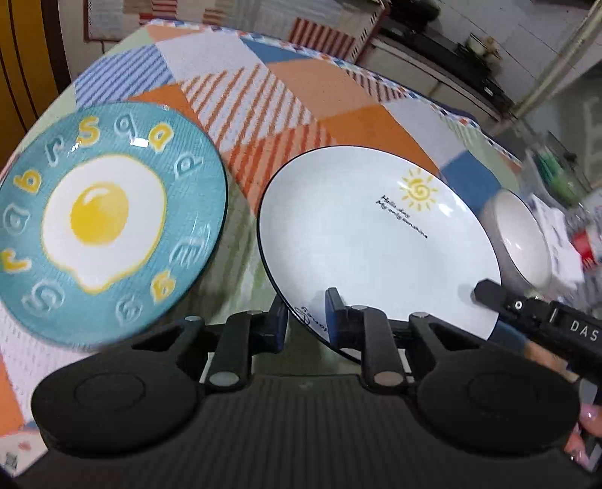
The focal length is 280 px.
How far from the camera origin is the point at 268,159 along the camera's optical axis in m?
0.249

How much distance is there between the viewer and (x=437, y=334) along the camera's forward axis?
3.14 inches

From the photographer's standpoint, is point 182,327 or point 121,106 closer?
point 182,327

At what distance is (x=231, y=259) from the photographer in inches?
7.71

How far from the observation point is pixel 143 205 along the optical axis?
0.604 ft

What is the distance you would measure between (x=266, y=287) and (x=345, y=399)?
14.6 centimetres

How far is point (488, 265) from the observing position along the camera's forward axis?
0.625ft

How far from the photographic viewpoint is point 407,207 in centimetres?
20.7

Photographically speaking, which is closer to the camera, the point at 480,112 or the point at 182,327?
the point at 182,327

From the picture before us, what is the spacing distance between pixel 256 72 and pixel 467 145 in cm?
34.3

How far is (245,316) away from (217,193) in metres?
0.112

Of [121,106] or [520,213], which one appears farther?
[520,213]

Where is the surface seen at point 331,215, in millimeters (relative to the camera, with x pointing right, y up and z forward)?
(17, 10, 186)

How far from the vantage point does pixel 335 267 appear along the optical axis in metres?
0.173

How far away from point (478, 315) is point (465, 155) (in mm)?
297

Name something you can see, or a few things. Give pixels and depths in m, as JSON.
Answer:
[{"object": "egg plate", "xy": [101, 226], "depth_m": 0.166}, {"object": "white sun plate", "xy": [376, 241], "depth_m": 0.191}]

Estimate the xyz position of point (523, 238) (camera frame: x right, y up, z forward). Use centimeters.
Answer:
(26.5, -0.9, 26.4)

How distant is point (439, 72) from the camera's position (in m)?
0.934
